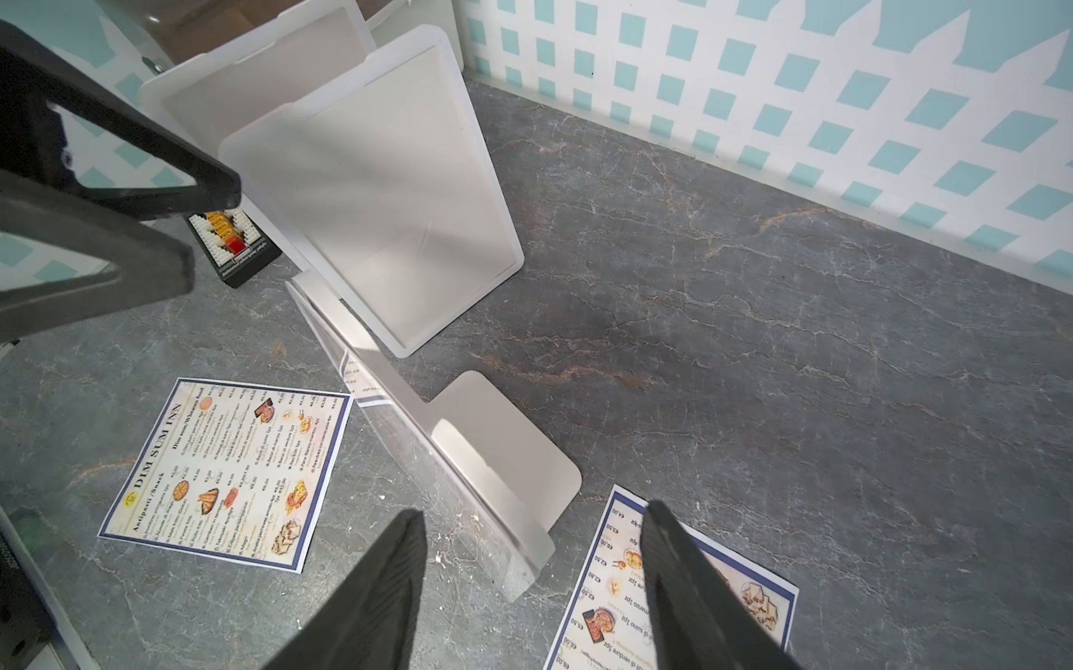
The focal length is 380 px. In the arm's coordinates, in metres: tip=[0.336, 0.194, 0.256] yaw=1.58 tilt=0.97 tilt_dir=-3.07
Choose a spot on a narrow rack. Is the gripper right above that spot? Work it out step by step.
Narrow rack: pixel (463, 463)
Where the gripper would land: (539, 540)
Error right in the image ≈ -0.029 m
Error up in the image ≈ 0.024 m
Image right, in the arm's axes = (cos(yaw), sin(yaw)) = (cos(1.58), sin(1.58)) = (-0.009, 1.000)
Image up, in the arm's axes = (-sin(yaw), cos(yaw)) = (-1.000, -0.009)
Move = error right * image right + error up * image up = -0.029 * (-0.009, 1.000) + 0.024 * (-1.000, -0.009) = (-0.024, -0.029) m
Target = tip + move = (0.336, 0.194) + (-0.024, -0.029) = (0.312, 0.165) m
Length of the move = sqrt((-0.024)^2 + (-0.029)^2) = 0.038 m
Lined up (within 0.02 m)? 0.038 >= 0.02, so no
